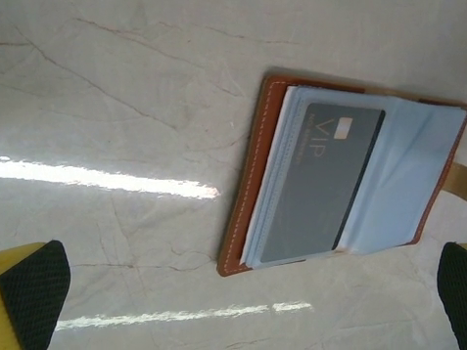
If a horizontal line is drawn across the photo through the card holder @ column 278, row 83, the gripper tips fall below it.
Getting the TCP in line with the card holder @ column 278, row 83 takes 1.2 cm right and 1.3 cm up.
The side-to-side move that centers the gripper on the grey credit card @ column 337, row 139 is 4.2 cm right.
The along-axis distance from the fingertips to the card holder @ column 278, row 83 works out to 8.7 cm.
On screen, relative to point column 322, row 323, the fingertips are higher.
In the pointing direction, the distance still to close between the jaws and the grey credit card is 9.5 cm.
